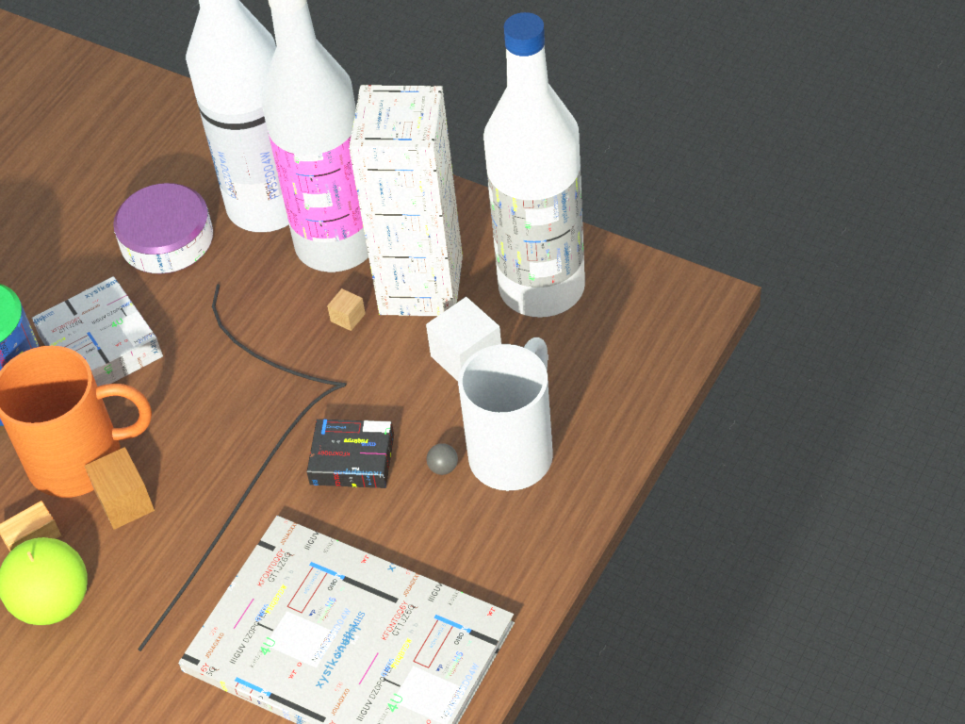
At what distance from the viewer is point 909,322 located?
8.666 ft

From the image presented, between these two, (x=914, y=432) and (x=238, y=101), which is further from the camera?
(x=914, y=432)

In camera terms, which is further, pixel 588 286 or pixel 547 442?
pixel 588 286

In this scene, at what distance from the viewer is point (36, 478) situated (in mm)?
1517

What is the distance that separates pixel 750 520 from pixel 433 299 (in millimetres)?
985

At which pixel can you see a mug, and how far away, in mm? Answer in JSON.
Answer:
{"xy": [70, 436], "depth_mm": 1470}

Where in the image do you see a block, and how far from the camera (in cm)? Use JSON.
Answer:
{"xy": [346, 309], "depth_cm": 160.1}

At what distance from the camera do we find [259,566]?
1459 millimetres

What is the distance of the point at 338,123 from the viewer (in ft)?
5.003

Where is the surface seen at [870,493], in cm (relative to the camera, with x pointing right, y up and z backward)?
(51.6, -17.5, -247.3)

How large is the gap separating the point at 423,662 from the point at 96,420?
332 millimetres

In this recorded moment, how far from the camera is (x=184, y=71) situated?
3062 millimetres

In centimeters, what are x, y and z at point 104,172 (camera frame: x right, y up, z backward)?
(-35.6, 17.8, -175.1)

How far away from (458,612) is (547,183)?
34.5 centimetres

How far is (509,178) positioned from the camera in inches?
58.18

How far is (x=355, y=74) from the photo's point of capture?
119.23 inches

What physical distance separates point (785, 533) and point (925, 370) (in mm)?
337

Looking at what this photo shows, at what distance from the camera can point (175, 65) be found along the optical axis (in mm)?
3072
